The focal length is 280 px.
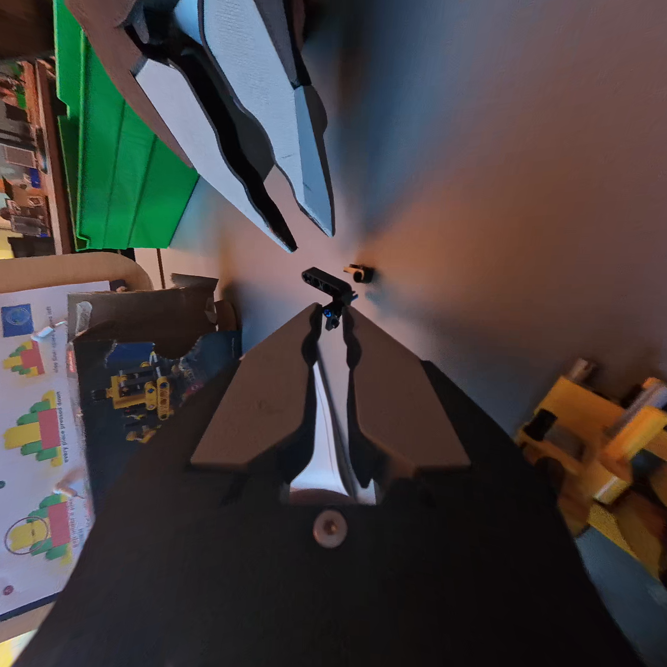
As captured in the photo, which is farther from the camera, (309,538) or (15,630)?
(15,630)

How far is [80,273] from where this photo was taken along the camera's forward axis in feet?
0.978

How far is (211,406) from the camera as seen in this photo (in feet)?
0.255

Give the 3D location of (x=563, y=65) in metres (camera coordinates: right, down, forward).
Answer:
(0.078, -0.091, 0.095)

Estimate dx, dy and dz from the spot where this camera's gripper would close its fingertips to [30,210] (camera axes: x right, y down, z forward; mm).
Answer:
(-4132, -1667, 3659)

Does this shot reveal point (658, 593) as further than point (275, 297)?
No

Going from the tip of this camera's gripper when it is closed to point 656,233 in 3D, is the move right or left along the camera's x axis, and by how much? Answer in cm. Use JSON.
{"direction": "right", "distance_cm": 9.7}

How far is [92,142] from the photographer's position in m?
0.238

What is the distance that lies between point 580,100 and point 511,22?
4.3cm

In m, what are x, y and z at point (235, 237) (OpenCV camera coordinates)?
(-0.095, -0.092, 0.270)

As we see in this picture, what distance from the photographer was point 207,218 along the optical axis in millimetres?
311

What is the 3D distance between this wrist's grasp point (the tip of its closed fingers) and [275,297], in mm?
92

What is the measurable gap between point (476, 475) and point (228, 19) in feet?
0.546

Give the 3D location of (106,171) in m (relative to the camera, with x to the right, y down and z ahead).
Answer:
(-0.216, -0.155, 0.267)

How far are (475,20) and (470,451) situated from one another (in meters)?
0.163

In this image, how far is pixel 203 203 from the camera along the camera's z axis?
1.031 ft

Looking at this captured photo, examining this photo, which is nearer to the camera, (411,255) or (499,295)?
(499,295)

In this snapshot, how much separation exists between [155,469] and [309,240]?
0.164 metres

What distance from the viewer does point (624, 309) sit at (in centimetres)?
9.0

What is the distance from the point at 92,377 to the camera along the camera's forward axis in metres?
0.193

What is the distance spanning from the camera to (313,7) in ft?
0.569

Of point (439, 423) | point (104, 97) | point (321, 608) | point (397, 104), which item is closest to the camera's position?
point (321, 608)

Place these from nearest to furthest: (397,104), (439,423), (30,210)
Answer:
(439,423) → (397,104) → (30,210)

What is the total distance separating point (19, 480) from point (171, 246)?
12.11 inches

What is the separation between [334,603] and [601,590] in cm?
12.3

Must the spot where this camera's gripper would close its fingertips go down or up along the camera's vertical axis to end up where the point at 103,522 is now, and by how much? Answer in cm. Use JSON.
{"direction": "down", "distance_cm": 5.1}

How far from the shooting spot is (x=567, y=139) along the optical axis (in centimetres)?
9.6
